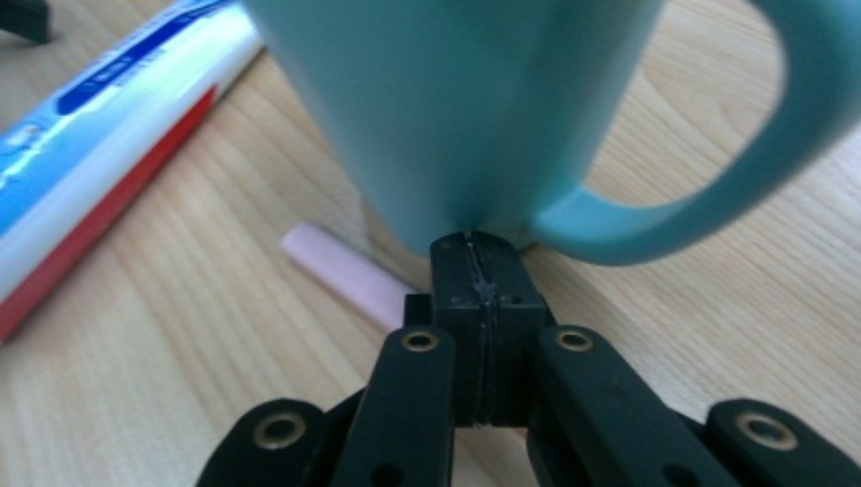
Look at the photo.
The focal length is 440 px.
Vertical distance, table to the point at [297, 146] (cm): 0.0
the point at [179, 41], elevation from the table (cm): 2.4
